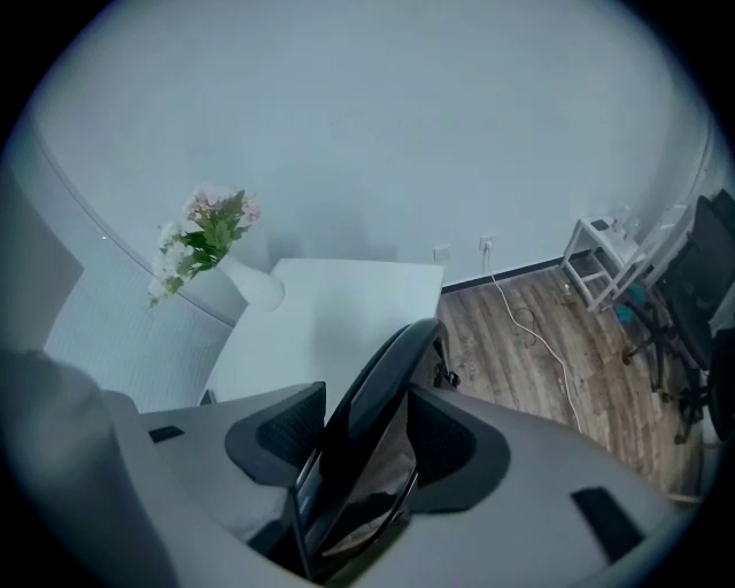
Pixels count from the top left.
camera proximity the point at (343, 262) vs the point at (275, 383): point at (275, 383)
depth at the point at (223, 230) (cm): 30
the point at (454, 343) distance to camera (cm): 95
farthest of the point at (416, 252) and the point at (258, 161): point at (416, 252)
